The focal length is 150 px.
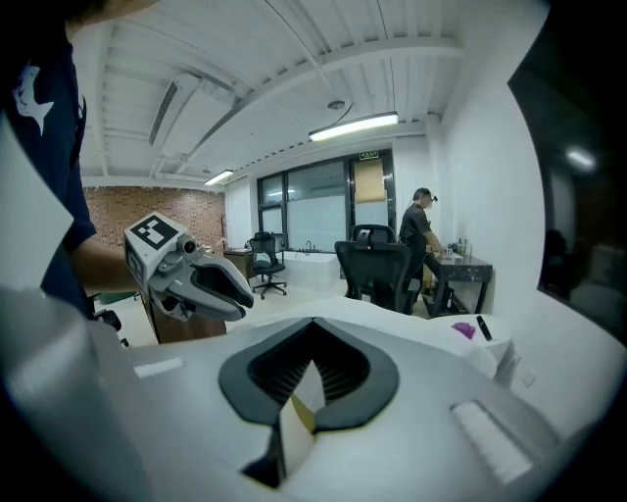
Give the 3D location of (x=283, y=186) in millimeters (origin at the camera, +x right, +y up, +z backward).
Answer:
(-807, 1535, -3636)

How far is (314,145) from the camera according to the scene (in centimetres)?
268.2

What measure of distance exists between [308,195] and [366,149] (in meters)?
1.623

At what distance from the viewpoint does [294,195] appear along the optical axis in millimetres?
3575

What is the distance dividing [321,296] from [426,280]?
1.626m

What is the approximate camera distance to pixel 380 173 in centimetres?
259.4

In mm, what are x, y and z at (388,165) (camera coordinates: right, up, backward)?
(1426, 1567, -2489)

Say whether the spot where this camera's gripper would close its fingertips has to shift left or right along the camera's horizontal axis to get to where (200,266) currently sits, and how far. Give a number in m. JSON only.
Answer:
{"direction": "left", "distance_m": 0.160}

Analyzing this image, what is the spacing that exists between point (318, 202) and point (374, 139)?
1.712 metres

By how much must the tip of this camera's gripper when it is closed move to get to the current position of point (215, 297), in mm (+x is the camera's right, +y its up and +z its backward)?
(-115, -10, -49)

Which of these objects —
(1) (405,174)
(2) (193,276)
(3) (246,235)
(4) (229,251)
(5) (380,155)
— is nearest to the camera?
(2) (193,276)

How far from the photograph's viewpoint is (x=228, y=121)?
1.630m

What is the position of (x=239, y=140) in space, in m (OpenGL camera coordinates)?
(-1.460, 2.044, -2.333)

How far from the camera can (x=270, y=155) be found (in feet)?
10.311

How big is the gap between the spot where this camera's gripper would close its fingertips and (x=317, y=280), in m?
2.571

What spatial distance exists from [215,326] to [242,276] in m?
0.811

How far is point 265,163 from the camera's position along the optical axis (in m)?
3.329

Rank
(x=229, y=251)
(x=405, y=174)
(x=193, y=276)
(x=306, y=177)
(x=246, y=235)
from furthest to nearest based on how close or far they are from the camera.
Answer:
(x=246, y=235) → (x=306, y=177) → (x=229, y=251) → (x=405, y=174) → (x=193, y=276)

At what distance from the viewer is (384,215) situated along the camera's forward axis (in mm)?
2686

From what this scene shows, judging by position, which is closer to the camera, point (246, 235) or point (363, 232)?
point (363, 232)

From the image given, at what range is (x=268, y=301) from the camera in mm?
2288

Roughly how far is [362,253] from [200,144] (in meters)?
3.110

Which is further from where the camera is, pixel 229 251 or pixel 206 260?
pixel 229 251

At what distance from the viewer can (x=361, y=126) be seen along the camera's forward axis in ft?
5.155

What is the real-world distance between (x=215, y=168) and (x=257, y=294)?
3.525 metres

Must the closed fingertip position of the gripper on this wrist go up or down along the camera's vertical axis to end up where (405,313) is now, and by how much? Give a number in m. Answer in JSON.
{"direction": "down", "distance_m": 0.491}

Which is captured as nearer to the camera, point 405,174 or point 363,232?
point 363,232
